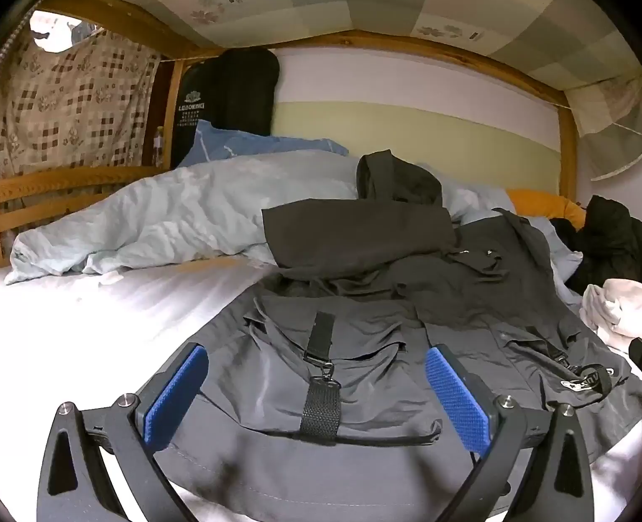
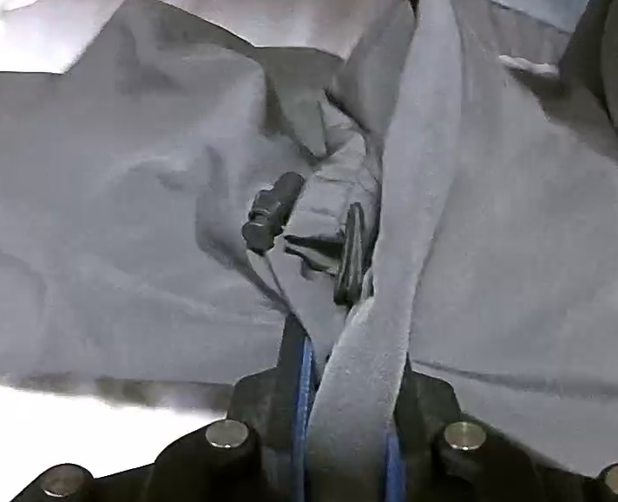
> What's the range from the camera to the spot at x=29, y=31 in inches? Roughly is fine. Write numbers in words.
twelve inches
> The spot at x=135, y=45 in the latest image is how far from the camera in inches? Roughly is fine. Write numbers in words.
nine inches
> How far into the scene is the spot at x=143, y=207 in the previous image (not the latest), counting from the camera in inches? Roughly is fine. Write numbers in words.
twenty-one inches
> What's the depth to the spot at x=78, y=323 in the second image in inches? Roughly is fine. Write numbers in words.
six inches
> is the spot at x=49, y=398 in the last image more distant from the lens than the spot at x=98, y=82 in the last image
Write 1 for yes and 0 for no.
0
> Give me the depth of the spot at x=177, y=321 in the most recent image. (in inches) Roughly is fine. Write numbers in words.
six inches
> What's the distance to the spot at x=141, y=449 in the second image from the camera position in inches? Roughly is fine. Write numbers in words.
six inches
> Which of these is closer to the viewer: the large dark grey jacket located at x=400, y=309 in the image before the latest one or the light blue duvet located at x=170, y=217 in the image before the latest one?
the large dark grey jacket
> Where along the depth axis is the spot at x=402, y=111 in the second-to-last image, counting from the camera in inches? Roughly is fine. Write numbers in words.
thirty-six inches
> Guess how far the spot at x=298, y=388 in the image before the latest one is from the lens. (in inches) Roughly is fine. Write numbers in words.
seven inches
